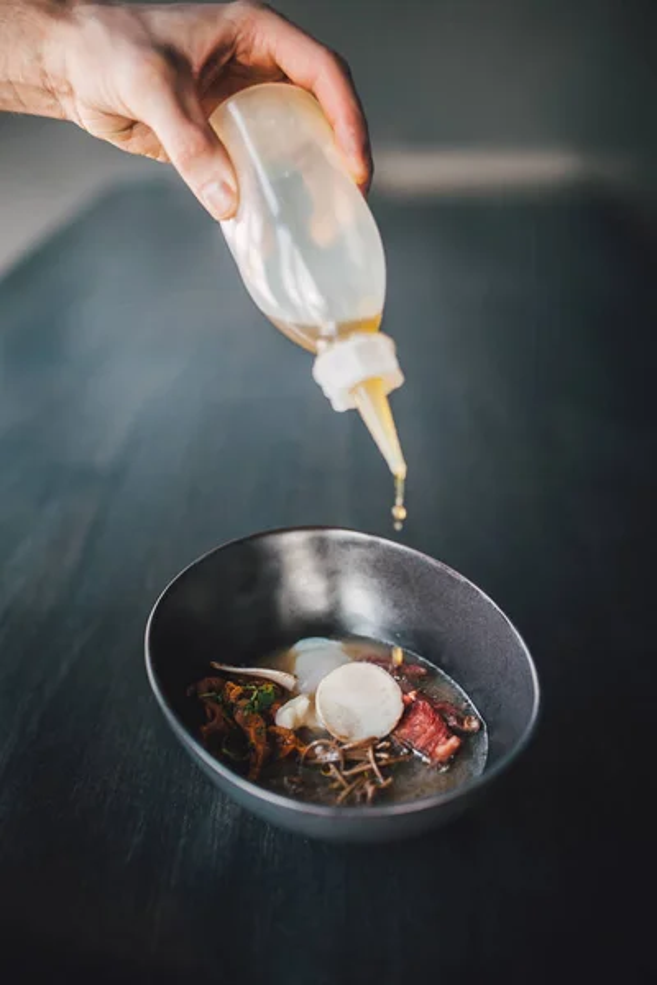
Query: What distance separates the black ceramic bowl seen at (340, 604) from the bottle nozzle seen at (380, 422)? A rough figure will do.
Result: 5 inches
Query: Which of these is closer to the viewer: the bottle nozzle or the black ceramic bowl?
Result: the bottle nozzle
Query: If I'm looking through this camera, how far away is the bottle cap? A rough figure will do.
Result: 21 inches
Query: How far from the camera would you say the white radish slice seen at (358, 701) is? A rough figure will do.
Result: 24 inches
